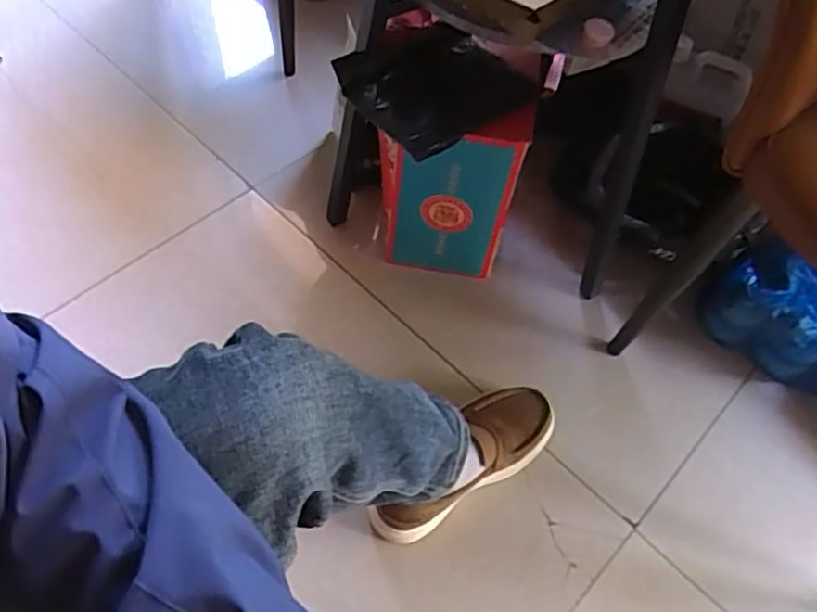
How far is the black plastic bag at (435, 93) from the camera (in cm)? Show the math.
Endpoints: (332, 65), (537, 94)
Real span ≈ 26.0 cm
Span in pixels = √((537 − 332)² + (94 − 65)²) = 207 px
Focal length ≈ 680 px
Depth = focal length × real span / span in pixels = 680 × 26.0 / 207 = 85.4 cm
